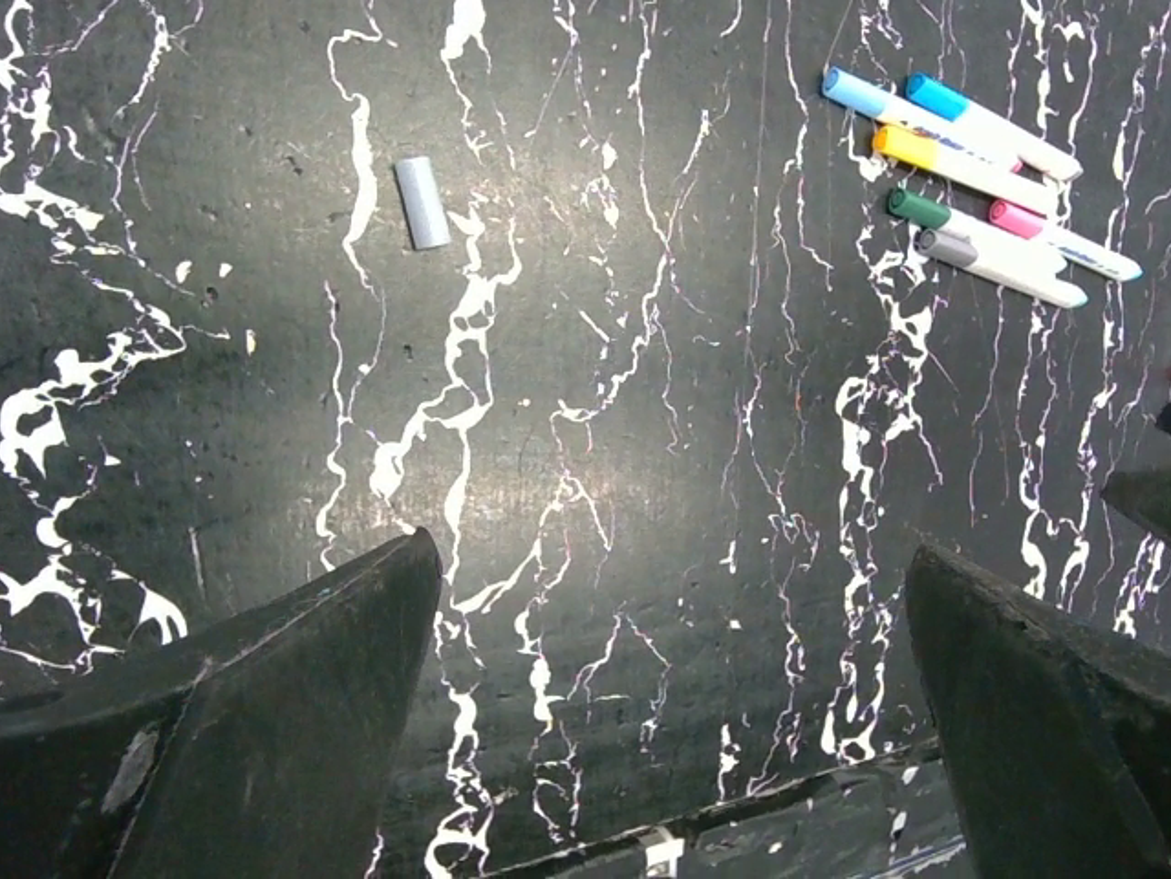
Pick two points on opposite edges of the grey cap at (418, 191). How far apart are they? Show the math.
True size ~ 3.0 cm
Endpoints: (410, 158), (432, 247)
Size in pixels = sqrt((432 - 410)**2 + (247 - 158)**2) = 92 px
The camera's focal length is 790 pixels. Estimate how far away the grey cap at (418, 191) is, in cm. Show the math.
Depth = focal length * true size / size in pixels = 790 * 3.0 / 92 = 25.8 cm
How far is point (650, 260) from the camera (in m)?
0.325
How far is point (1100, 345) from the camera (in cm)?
46.9
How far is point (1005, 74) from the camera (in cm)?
39.5
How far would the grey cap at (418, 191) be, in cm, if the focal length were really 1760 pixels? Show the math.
Depth = focal length * true size / size in pixels = 1760 * 3.0 / 92 = 57.4 cm
